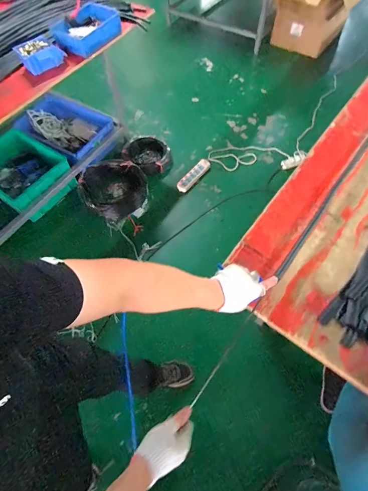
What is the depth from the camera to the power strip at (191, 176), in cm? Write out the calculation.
Edges: (178, 191), (208, 160)
True size across the line of sight: about 28.8 cm
Size in the image = sqrt((208 - 178)^2 + (191 - 160)^2) = 43 px
Focal length: about 280 px
Distance = focal length * true size / size in the image = 280 * 28.8 / 43 = 187.5 cm
